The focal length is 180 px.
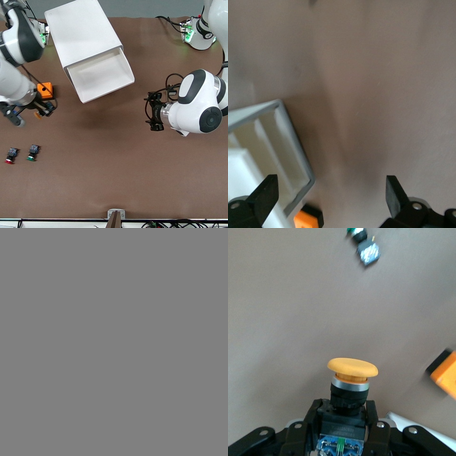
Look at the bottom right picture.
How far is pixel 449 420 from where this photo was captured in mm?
449

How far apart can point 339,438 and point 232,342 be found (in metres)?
0.407

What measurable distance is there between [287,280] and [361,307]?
16.9cm

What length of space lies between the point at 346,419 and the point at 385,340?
0.993ft

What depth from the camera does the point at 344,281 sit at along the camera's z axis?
15.60 inches

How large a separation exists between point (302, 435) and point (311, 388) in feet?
1.174

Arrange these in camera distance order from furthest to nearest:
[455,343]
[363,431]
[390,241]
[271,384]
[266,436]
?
[271,384] > [455,343] > [390,241] > [363,431] > [266,436]

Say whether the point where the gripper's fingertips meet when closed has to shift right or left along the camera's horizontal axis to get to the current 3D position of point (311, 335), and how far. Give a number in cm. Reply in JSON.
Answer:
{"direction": "left", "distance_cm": 7.0}

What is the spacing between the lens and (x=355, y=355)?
0.431 metres

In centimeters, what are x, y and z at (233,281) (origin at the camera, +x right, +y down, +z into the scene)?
(-23.5, -13.2, 41.5)

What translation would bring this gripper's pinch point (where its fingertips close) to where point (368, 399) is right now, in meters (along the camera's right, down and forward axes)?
(0.064, 0.083, 0.288)

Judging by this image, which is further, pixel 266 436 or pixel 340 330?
pixel 340 330

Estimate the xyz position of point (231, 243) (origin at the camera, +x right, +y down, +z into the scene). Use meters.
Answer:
(-0.229, -0.204, 0.398)

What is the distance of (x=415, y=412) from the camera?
451mm

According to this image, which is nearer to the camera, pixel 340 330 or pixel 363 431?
pixel 363 431

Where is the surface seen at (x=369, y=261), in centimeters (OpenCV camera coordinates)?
(5.5, -15.9, 36.1)

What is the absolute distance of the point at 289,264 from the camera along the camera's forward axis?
15.69 inches

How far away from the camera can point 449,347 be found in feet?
1.341

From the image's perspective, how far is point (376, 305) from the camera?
1.318 ft

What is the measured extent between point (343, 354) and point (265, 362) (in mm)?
187

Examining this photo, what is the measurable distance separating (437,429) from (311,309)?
437mm

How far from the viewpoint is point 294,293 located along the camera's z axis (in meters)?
0.411

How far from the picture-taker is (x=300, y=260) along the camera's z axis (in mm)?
395

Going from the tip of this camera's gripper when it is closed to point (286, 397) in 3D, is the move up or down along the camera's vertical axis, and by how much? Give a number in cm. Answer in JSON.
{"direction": "down", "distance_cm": 7.8}

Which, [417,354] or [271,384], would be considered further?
[271,384]

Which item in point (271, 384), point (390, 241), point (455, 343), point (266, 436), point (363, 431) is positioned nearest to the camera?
point (266, 436)

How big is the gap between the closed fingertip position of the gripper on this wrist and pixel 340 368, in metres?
0.045
